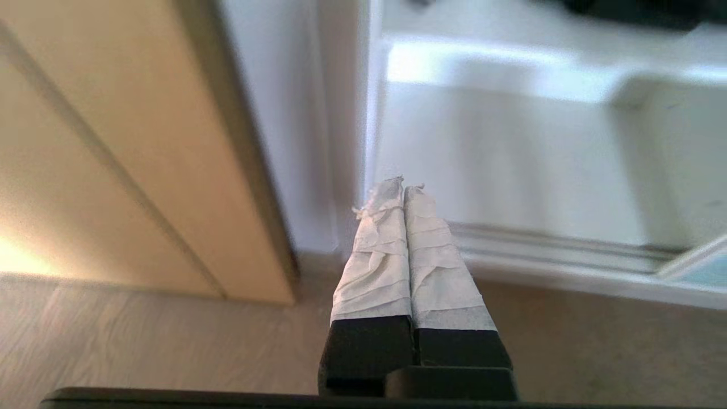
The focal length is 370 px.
Q1. Locate a beige wooden panel and estimate the distance from the camera (centimeters).
A1. (x=113, y=147), 41 cm

